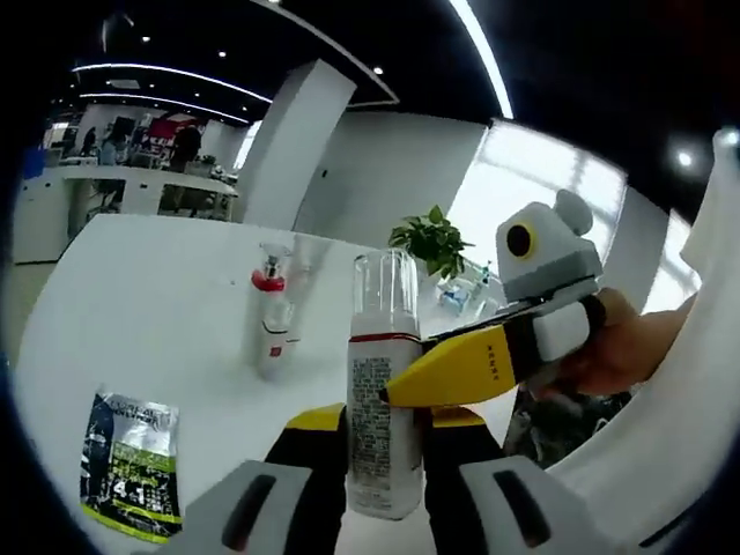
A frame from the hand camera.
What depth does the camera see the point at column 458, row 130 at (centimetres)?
228.3 centimetres
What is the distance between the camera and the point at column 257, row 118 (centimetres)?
413.7 centimetres
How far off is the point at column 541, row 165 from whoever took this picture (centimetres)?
186.3 centimetres
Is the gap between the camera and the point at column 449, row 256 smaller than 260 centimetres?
yes
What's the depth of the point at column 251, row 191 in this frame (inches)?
85.8 inches
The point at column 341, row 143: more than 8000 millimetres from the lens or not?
no
